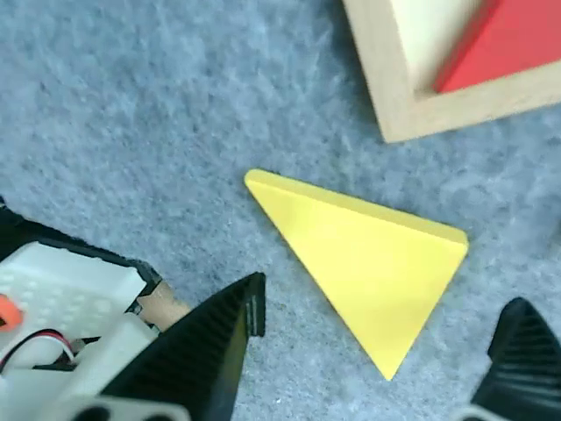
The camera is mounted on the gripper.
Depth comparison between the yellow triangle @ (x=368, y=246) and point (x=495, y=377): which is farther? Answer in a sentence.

Checking the yellow triangle @ (x=368, y=246) against point (x=495, y=377), the farther from the camera turns out to be the yellow triangle @ (x=368, y=246).

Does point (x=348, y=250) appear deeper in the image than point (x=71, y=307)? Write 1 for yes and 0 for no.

0

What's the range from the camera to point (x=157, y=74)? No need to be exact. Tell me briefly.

In camera coordinates, point (x=157, y=74) has a depth of 118 millimeters.

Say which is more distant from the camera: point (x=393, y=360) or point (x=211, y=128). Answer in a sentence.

Of point (x=393, y=360) and point (x=211, y=128), the more remote from the camera is point (x=393, y=360).

